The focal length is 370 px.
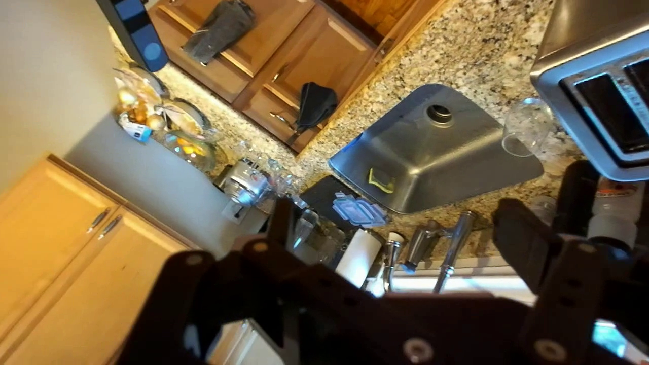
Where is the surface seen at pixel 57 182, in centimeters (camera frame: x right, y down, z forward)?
(-126.9, -0.4, 175.1)

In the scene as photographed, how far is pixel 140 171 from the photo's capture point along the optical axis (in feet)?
7.07

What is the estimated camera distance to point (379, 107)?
1035 mm

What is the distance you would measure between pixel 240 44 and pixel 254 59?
4.10 inches

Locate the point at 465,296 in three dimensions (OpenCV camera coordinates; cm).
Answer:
(3.6, 3.0, 9.8)

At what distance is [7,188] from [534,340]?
234.4cm

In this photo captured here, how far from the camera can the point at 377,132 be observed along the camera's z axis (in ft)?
5.16

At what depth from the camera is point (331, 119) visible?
1.27 metres

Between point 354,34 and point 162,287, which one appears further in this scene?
point 354,34

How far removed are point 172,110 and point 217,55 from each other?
0.42m

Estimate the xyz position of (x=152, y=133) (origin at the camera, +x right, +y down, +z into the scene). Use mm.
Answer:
(-1062, -306, 2265)

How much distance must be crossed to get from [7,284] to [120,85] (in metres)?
1.13

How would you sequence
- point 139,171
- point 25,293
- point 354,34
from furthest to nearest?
point 139,171 > point 354,34 > point 25,293

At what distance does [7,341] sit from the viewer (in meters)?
1.49

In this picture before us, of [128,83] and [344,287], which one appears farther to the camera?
[128,83]

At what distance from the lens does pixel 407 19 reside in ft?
5.09

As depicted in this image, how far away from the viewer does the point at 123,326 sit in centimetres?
165.1

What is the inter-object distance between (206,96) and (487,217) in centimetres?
129.6

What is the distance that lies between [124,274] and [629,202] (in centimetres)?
184.3

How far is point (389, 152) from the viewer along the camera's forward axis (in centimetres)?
163.4

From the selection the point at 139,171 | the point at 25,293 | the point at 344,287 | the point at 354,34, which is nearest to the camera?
the point at 344,287

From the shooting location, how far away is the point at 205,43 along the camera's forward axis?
1748mm

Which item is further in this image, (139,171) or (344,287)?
(139,171)
